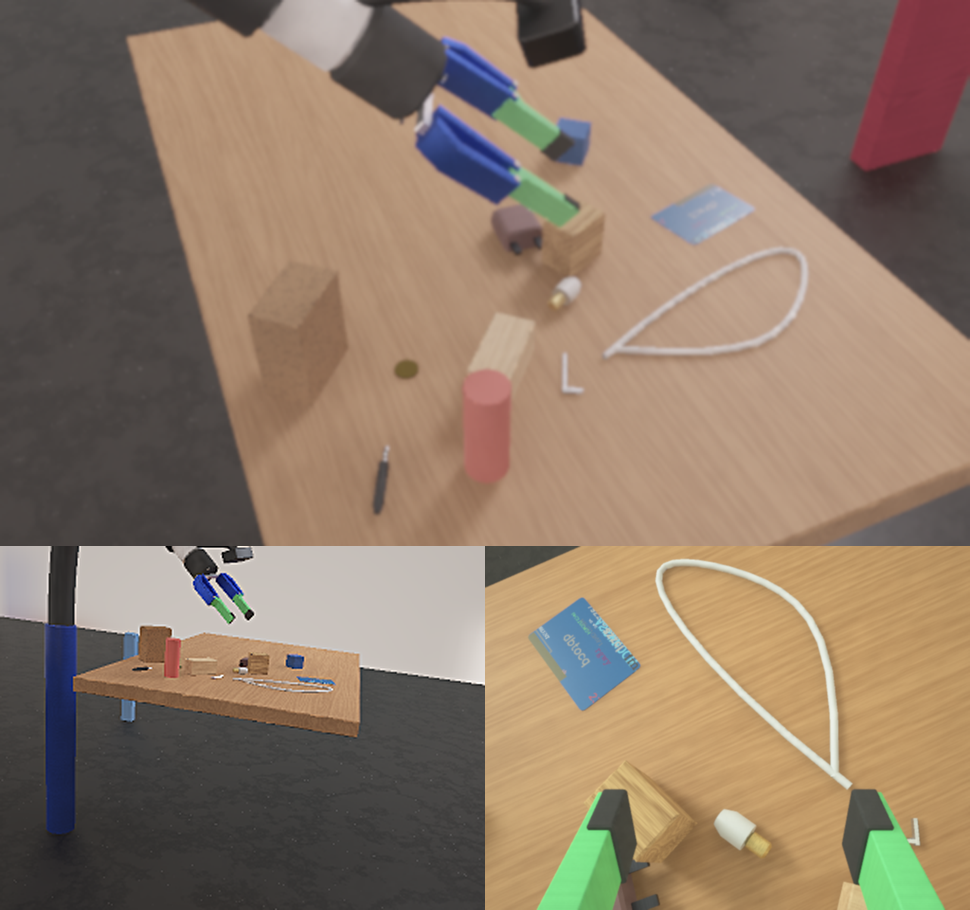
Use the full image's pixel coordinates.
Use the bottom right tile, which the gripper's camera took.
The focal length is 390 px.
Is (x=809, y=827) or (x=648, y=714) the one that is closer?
(x=809, y=827)

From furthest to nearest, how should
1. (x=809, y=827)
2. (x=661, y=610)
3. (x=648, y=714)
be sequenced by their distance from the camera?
(x=661, y=610), (x=648, y=714), (x=809, y=827)

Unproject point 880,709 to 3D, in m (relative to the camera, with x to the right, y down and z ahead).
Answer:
(0.099, -0.012, 0.255)

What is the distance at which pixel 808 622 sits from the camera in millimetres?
279

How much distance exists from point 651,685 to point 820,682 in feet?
0.390

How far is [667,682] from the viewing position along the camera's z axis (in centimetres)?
28.2

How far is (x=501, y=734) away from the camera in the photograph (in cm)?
28.5

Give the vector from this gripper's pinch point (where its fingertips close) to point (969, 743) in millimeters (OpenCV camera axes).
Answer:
(144, -17, 123)

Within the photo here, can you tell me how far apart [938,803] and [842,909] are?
0.285 ft

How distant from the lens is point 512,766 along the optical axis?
0.903ft

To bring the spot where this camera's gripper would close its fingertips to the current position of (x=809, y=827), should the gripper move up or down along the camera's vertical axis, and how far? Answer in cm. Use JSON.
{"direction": "down", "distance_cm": 3.3}

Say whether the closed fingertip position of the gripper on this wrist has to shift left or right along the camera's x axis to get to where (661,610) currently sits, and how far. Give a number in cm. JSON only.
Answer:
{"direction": "left", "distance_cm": 5.4}

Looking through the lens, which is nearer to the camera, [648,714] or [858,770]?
[858,770]

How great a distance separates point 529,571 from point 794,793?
0.286 meters

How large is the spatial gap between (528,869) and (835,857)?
0.191 meters

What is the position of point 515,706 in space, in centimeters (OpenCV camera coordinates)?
(-15.6, -1.6, 29.1)

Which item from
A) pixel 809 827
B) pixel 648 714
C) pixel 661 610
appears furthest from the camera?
pixel 661 610

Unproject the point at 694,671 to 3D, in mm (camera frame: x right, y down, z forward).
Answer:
(-24, -40, 282)

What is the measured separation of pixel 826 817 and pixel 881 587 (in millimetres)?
170

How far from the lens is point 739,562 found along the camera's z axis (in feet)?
1.013

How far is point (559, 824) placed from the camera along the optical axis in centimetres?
25.7

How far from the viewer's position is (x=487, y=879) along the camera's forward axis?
25.1 cm

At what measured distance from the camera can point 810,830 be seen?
0.236 m

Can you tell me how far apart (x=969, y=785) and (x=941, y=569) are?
0.156 metres

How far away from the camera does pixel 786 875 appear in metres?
0.230

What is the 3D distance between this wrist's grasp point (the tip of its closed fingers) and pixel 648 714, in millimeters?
171
